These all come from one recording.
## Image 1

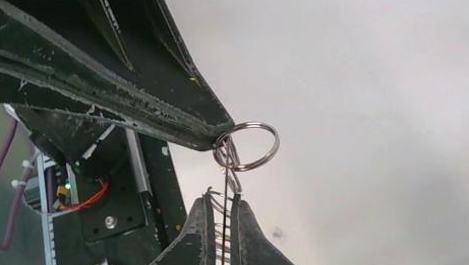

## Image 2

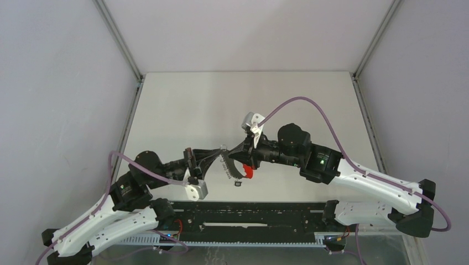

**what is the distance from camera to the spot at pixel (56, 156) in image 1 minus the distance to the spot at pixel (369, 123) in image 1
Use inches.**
-3.7

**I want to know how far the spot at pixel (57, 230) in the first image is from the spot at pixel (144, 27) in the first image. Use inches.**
15.5

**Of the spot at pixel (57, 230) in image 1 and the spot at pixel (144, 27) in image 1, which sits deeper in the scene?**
spot at pixel (57, 230) in image 1

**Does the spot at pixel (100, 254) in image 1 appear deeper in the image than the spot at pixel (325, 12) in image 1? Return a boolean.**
false

